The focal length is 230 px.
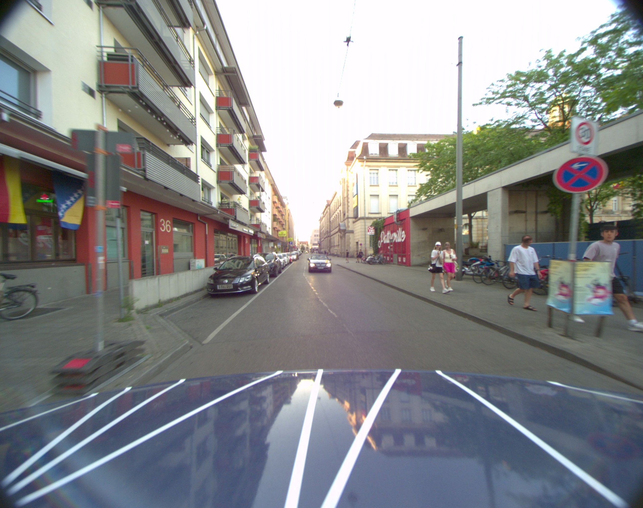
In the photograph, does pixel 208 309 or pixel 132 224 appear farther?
pixel 132 224

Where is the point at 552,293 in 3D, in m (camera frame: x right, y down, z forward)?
(4.21, 0.72, 4.20)

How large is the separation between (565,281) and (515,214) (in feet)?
29.7

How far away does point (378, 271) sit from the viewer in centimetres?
1688

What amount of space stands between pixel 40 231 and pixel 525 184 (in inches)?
667

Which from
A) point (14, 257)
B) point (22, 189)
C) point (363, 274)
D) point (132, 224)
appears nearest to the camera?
point (22, 189)

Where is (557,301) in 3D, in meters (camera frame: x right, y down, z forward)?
(4.12, 0.83, 4.01)

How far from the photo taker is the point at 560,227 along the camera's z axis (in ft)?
36.4

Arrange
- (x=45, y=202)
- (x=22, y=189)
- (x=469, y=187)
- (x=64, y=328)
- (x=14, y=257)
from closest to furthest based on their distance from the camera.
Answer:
(x=64, y=328) < (x=22, y=189) < (x=14, y=257) < (x=45, y=202) < (x=469, y=187)

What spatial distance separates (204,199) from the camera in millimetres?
16053

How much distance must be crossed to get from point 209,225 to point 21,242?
32.4 feet

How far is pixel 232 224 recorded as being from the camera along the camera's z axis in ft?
56.2

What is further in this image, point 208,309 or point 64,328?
point 208,309

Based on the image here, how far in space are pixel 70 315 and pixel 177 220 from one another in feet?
23.9

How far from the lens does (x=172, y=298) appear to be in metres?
7.38

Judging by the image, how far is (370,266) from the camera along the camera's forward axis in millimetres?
22079

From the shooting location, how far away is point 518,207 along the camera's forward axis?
10890 mm

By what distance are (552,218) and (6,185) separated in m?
18.9

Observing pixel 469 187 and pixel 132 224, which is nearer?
pixel 132 224

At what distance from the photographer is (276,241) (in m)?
47.2

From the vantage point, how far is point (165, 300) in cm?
699

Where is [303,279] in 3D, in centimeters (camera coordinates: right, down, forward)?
(-107, 152, 1343)

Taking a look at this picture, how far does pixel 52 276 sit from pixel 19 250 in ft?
4.10
